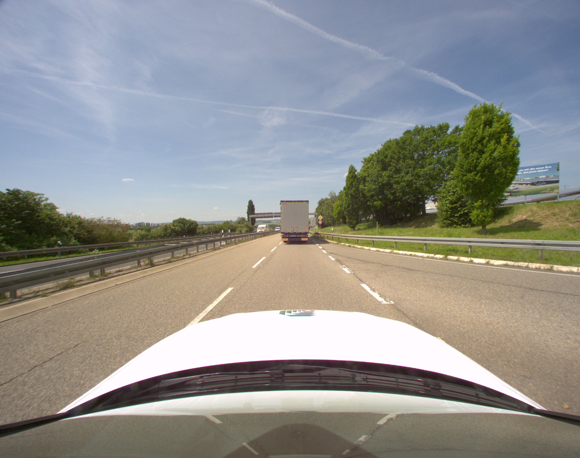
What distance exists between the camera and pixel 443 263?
8588mm

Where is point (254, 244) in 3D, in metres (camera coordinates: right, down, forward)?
(-3.82, 1.58, 20.98)

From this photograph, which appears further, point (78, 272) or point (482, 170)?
point (482, 170)

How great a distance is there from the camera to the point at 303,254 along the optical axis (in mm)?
12721

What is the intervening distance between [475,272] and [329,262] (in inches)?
198

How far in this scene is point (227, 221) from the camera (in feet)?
260

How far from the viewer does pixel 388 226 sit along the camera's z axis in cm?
3120

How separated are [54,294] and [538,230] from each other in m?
20.9

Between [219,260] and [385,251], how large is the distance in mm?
9028

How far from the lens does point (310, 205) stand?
62.8 ft

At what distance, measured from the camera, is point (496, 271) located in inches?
268

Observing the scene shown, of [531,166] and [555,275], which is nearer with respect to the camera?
[555,275]

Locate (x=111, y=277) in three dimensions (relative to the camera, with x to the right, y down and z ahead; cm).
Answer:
(-537, 146, 639)

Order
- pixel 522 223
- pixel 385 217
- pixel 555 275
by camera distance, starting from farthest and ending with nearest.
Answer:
1. pixel 385 217
2. pixel 522 223
3. pixel 555 275

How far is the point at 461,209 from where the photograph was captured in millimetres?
18492

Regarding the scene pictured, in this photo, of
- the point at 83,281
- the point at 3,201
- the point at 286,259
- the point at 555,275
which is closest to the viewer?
the point at 83,281

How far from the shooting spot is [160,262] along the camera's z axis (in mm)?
9540

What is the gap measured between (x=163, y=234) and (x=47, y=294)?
52.2 m

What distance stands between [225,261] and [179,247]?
2099 mm

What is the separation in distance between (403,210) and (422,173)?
7.07m

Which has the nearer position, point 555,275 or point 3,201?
point 555,275

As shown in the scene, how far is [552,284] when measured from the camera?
5.29 meters

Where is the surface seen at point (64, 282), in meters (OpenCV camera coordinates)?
(-5.73, 1.35, 5.41)
